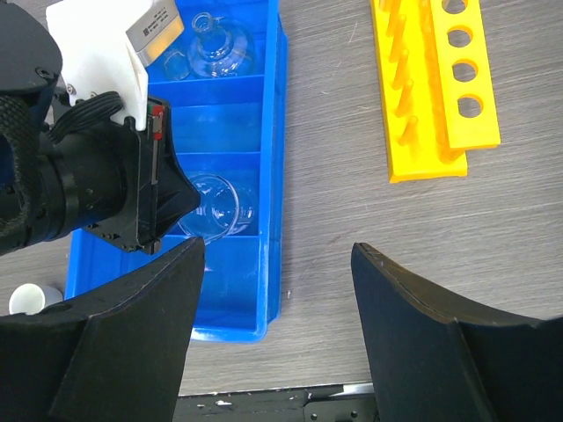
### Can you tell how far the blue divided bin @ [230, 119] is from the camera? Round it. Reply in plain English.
The blue divided bin @ [230, 119] sits 41 cm from the camera.

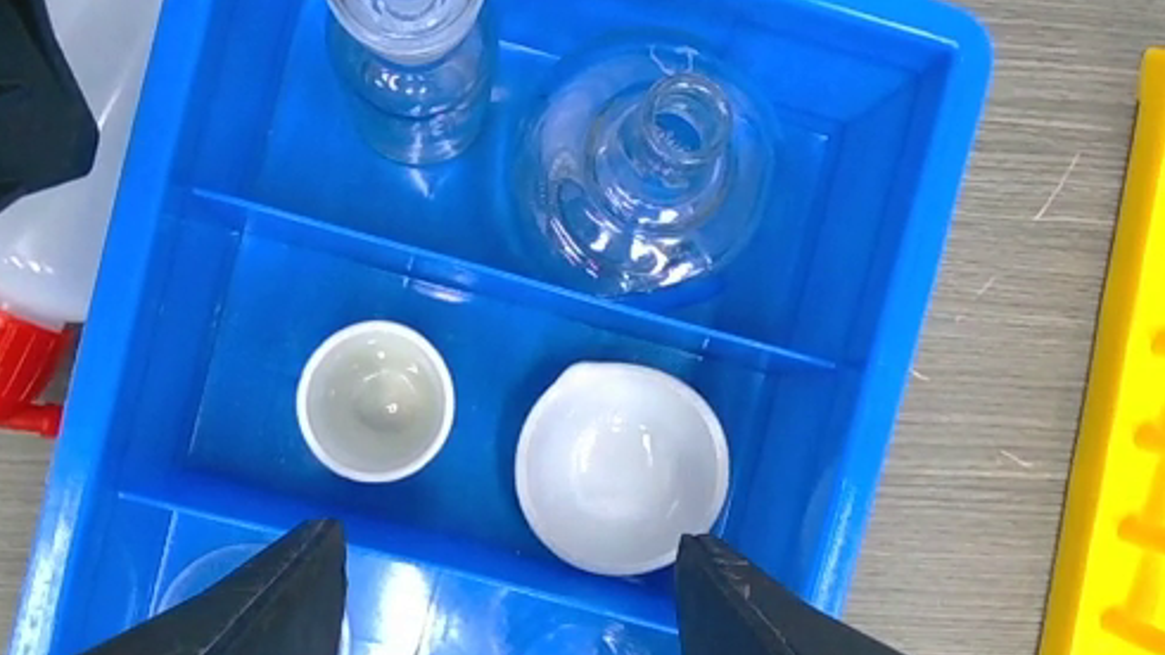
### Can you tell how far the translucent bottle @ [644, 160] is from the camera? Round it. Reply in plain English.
The translucent bottle @ [644, 160] sits 23 cm from the camera.

